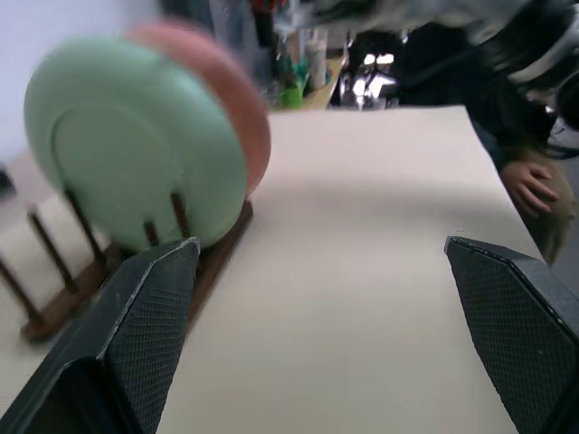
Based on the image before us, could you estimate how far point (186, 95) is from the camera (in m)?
0.242

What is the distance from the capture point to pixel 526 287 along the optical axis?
69 mm

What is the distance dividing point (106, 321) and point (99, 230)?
30.3 centimetres

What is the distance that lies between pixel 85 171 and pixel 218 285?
0.478 feet

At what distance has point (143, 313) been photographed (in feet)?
0.220

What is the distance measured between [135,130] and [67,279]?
151 mm

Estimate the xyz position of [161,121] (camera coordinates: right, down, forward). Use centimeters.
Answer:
(-8.9, -6.8, 24.6)

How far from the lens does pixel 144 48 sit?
24.0 centimetres

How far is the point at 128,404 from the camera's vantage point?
0.060m

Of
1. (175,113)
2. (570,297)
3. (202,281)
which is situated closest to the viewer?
(570,297)

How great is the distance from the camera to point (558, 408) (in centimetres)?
6.2

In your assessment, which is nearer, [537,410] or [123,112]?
[537,410]

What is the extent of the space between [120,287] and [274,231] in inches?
12.17

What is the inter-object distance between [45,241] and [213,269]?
0.449 ft

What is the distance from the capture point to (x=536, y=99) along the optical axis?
0.309 meters

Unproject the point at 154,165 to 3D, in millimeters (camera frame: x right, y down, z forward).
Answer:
(-102, -41, 269)

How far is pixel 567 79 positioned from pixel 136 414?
361 millimetres

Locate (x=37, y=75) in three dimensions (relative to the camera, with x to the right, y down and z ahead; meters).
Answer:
(-0.187, -0.107, 0.261)

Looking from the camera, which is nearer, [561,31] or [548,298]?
[548,298]

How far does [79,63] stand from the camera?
0.240 m

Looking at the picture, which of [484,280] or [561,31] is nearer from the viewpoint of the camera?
[484,280]

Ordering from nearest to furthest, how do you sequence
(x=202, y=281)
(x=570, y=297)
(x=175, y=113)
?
(x=570, y=297) < (x=175, y=113) < (x=202, y=281)

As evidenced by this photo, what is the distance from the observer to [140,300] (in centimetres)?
6.7
